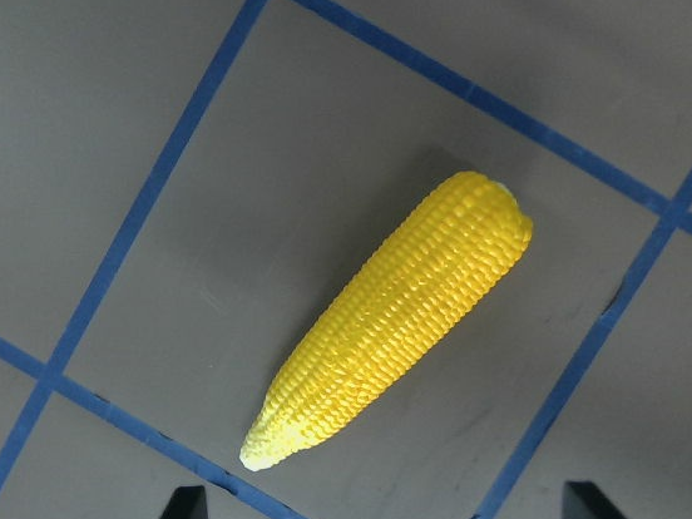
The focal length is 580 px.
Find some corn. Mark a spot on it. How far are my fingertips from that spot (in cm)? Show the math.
Where the fingertips would meet: at (379, 497), depth ~ 16.0 cm
Corn: at (469, 231), depth ~ 25.1 cm
Ahead = object depth - fingertip depth = 25.1 - 16.0 = 9.1 cm
Right of the fingertips ~ 4.6 cm
Down from the fingertips ~ -8.2 cm
Straight-line distance = sqrt(ahead**2 + right**2 + down**2) = sqrt(9.1**2 + 4.6**2 + (-8.2)**2) = 13.1 cm
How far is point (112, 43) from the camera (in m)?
0.30
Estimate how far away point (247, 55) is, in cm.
29.6
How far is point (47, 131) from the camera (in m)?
0.30
